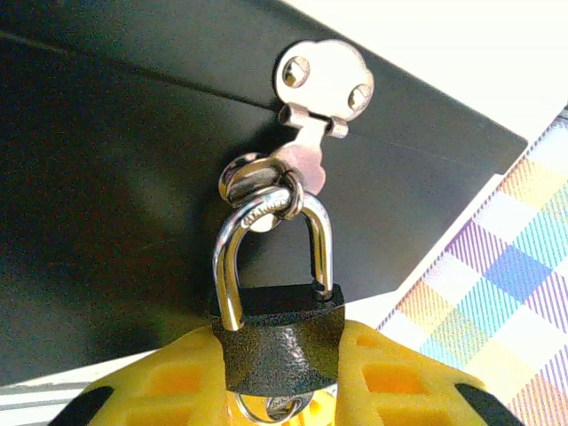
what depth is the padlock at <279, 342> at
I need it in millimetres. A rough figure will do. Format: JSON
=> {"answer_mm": 71}
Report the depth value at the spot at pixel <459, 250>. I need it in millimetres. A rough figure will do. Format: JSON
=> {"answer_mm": 783}
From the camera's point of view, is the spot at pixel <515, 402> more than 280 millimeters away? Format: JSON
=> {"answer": true}
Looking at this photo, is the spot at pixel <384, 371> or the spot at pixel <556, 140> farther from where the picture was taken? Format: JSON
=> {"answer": "spot at pixel <556, 140>"}
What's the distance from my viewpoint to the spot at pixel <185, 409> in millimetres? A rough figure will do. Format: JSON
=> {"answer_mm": 57}
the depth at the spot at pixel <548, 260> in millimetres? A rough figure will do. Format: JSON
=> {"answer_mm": 683}
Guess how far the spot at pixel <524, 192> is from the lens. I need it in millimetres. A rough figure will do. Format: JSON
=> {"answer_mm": 744}
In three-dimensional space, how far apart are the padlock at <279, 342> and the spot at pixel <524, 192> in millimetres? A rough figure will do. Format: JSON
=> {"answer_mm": 860}
